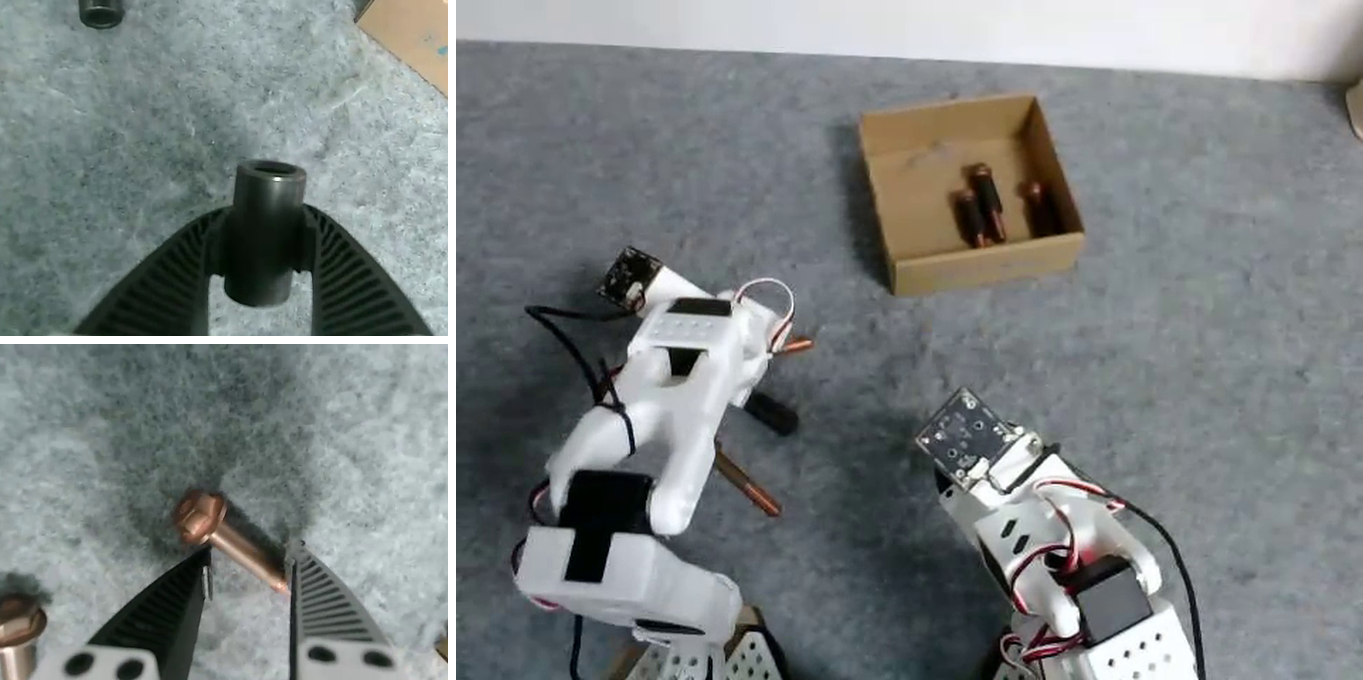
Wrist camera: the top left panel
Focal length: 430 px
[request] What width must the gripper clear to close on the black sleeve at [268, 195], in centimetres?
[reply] approximately 2.2 cm
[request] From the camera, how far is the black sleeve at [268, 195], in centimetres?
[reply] approximately 11.1 cm
